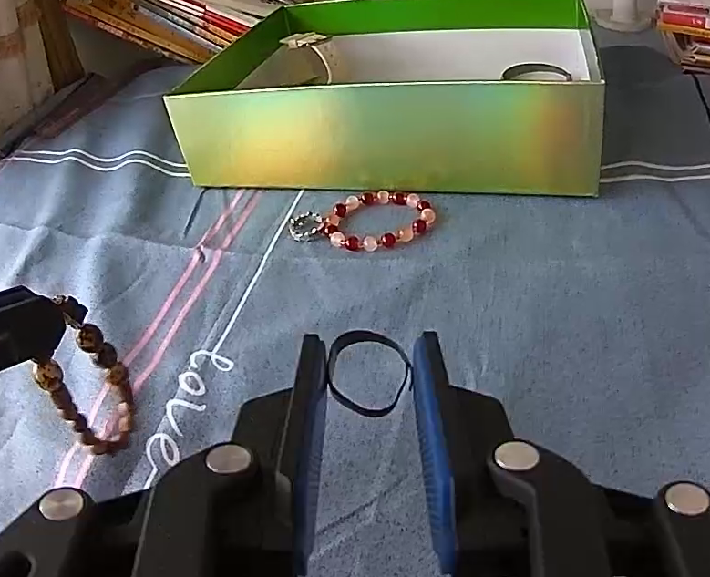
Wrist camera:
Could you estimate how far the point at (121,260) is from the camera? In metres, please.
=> 0.340 m
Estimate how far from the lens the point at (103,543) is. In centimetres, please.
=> 6.8 cm
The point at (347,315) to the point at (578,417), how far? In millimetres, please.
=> 120 mm
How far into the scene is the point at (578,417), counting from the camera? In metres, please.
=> 0.209 m
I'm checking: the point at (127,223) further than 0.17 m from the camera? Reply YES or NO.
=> YES
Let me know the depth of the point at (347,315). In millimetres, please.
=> 275 mm
